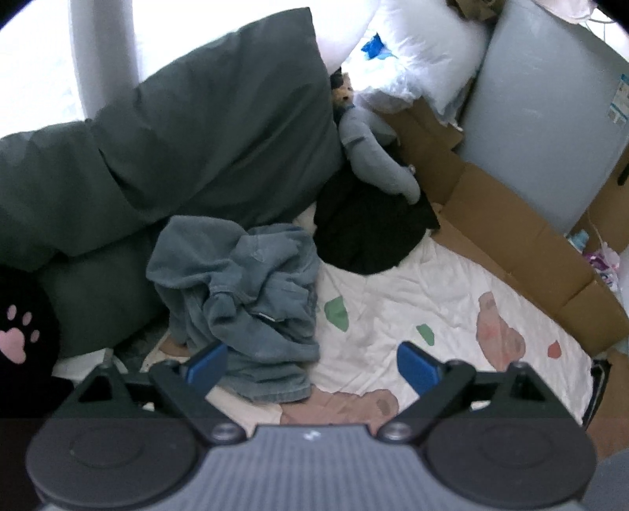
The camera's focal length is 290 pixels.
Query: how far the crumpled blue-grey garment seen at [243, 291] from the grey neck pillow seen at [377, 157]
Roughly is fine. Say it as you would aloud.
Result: forty-three centimetres
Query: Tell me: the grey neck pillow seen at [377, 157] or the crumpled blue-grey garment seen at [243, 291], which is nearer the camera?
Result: the crumpled blue-grey garment
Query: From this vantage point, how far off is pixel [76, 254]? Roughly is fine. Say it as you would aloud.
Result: thirty-three centimetres
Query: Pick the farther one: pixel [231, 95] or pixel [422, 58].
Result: pixel [422, 58]
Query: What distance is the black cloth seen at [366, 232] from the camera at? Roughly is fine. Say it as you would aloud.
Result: sixty-five centimetres
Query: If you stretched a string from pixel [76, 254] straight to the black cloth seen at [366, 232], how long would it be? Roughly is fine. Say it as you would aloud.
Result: fifty-seven centimetres
